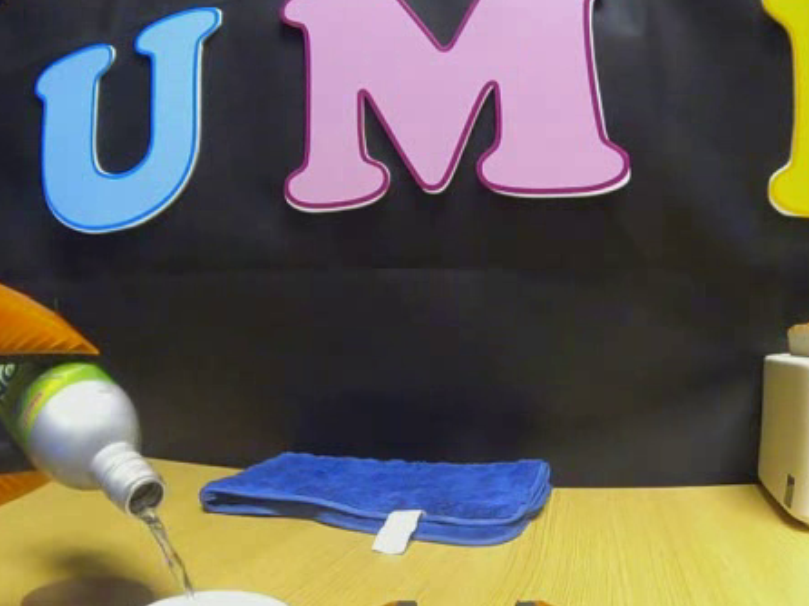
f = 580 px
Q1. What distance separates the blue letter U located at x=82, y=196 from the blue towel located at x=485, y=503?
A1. approx. 65.2 cm

